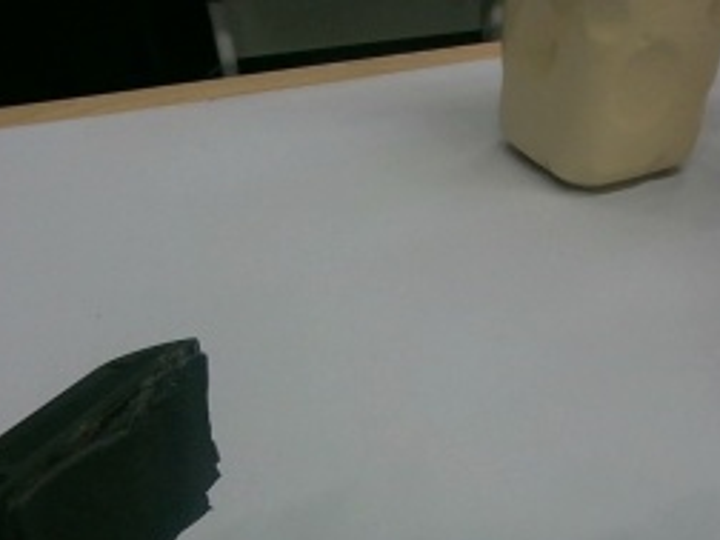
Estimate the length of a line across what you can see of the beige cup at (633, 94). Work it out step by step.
Real size ~ 9.6 cm
Edges: (501, 94), (707, 94)
Size in the image = 707 - 501 = 206 px
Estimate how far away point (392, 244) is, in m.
0.262
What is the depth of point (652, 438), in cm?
18.6
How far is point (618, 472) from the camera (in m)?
0.177
